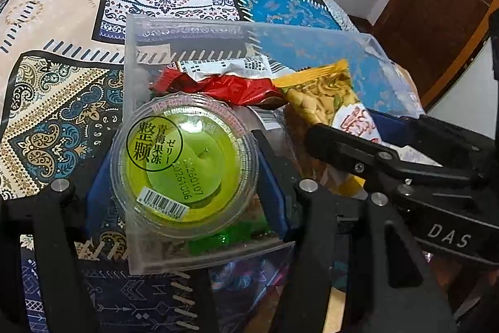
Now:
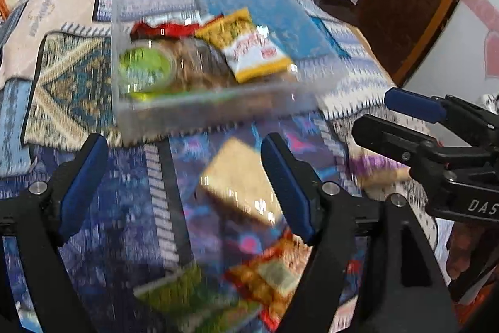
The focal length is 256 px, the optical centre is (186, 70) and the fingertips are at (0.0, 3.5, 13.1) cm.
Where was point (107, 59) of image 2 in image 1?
[112, 106]
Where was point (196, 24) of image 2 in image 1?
[266, 78]
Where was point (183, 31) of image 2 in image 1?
[248, 90]
